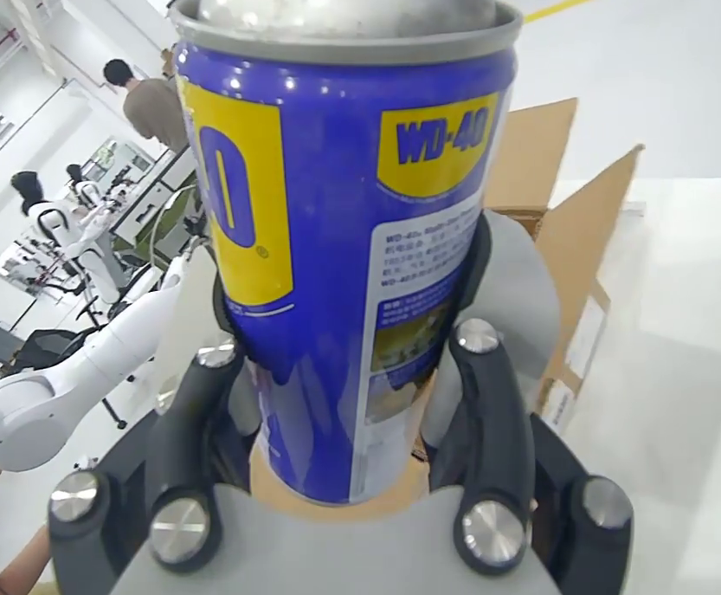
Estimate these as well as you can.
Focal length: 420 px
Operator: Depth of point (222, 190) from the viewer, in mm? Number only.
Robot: 73
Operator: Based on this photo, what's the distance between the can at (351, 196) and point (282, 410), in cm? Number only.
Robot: 6.4
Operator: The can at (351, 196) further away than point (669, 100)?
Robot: no
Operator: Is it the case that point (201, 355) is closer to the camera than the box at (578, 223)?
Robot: yes
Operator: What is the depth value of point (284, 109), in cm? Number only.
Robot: 5.8
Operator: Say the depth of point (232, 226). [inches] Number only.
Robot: 3.0
